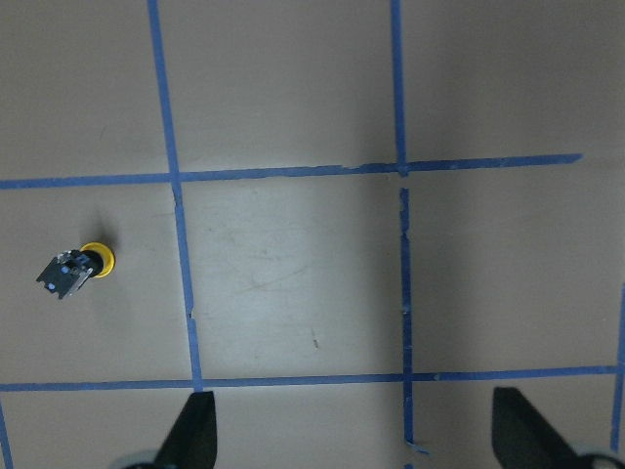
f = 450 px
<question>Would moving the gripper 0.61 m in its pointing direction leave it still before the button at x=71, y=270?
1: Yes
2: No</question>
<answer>2</answer>
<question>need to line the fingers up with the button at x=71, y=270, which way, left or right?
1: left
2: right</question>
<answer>1</answer>
